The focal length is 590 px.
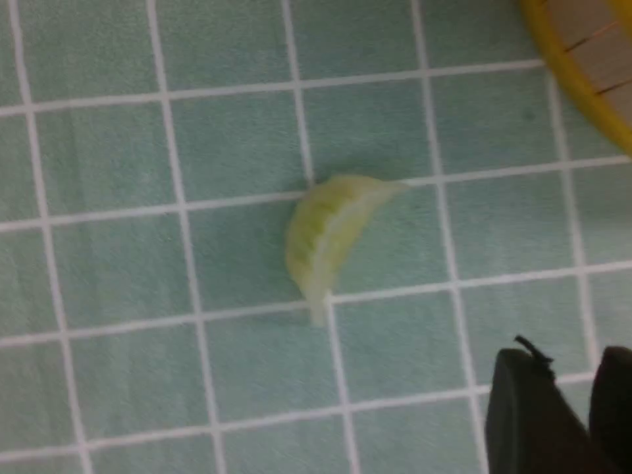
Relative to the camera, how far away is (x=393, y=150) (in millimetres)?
229

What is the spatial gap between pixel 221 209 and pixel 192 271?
0.026 meters

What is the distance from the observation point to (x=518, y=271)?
235mm

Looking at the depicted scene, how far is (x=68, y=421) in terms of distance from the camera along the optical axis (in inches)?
8.63

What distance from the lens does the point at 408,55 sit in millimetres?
231

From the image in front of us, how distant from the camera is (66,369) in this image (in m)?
0.219

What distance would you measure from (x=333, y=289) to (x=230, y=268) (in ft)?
0.129

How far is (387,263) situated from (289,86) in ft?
0.254

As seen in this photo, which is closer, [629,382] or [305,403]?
[629,382]

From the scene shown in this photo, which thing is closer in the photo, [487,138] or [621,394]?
[621,394]

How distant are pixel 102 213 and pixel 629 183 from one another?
204mm

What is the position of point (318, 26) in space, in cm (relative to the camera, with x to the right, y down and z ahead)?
(0.1, -8.1, 22.9)

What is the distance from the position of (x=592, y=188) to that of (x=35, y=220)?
21.2 centimetres

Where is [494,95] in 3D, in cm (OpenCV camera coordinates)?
(7.0, -5.6, 23.2)

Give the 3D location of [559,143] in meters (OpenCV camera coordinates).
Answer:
(0.096, -0.037, 0.233)

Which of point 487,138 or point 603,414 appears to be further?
point 487,138

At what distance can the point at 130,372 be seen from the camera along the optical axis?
22.0 centimetres

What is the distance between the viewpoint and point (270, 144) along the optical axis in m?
0.226

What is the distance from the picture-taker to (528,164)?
233mm

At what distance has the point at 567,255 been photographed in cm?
23.6

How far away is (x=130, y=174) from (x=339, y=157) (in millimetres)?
78
